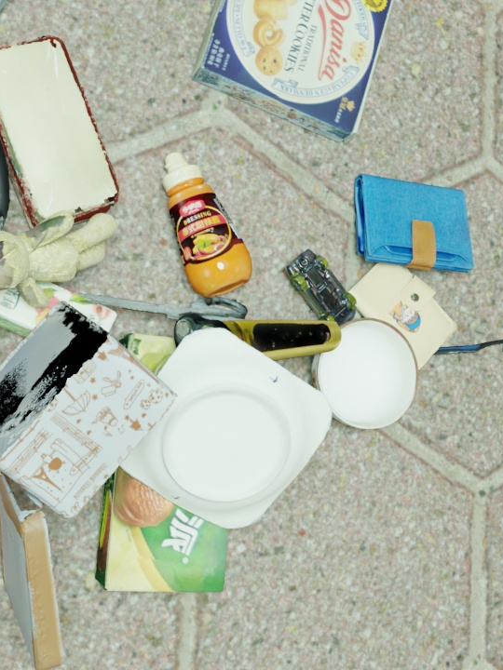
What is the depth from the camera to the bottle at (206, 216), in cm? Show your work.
Opposite edges: (173, 152), (229, 292)
Actual span across the view ≈ 15.1 cm
Span in the image = √((229 - 173)² + (292 - 152)²) = 151 px
Focal length ≈ 850 px
Depth = focal length · actual span / span in the image = 850 · 15.1 / 151 = 85.0 cm
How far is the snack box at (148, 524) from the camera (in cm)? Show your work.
Opposite edges: (169, 336), (146, 591)
Actual span across the view ≈ 24.5 cm
Span in the image = √((169 - 146)² + (591 - 336)²) = 256 px
Depth = focal length · actual span / span in the image = 850 · 24.5 / 256 = 81.3 cm
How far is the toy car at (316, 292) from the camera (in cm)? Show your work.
Opposite edges: (297, 256), (346, 322)
Actual span across the view ≈ 8.7 cm
Span in the image = √((346 - 297)² + (322 - 256)²) = 82 px
Depth = focal length · actual span / span in the image = 850 · 8.7 / 82 = 90.2 cm
